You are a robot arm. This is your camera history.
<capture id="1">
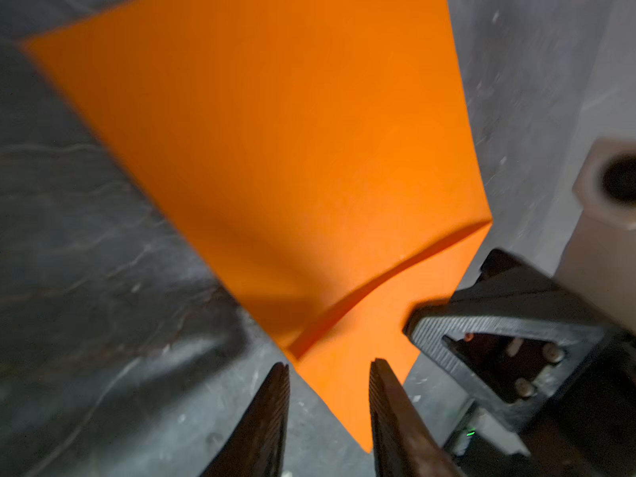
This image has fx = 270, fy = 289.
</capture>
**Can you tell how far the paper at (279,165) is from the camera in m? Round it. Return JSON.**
{"value_m": 0.08}

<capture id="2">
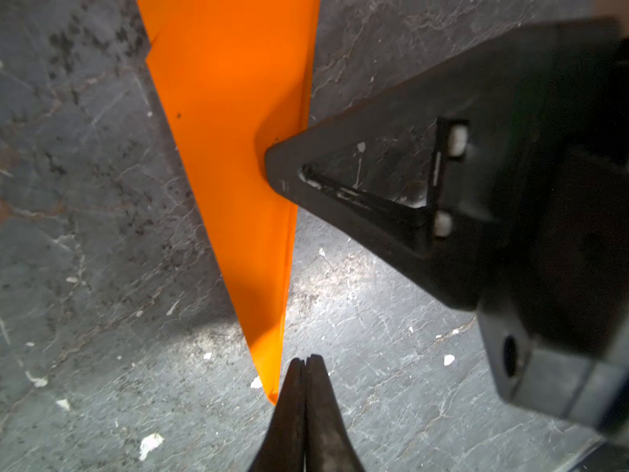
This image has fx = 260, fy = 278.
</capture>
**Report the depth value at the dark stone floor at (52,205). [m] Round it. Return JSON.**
{"value_m": 0.09}

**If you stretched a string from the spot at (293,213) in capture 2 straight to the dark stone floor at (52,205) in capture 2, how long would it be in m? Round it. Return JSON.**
{"value_m": 0.09}

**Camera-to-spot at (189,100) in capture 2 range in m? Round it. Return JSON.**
{"value_m": 0.09}

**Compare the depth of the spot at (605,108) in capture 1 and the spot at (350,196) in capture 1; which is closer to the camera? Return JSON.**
{"value": "spot at (350,196) in capture 1"}

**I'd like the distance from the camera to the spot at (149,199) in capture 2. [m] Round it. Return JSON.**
{"value_m": 0.10}

